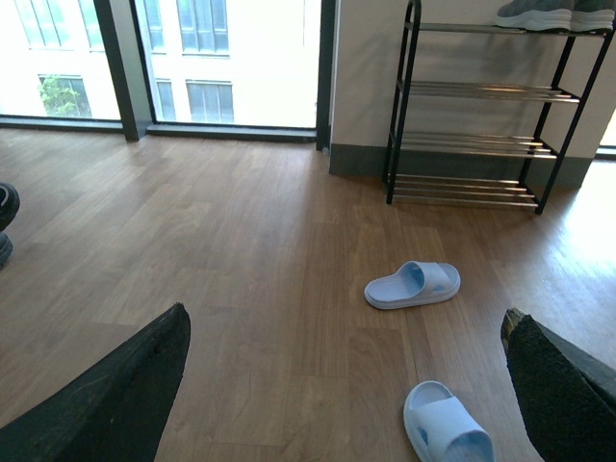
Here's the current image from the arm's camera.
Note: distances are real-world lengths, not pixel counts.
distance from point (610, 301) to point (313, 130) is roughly 1.32 m
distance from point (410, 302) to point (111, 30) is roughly 1.62 m
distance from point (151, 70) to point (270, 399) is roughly 1.75 m
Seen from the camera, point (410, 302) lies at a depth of 0.81 m.
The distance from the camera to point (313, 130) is 1.81 m.
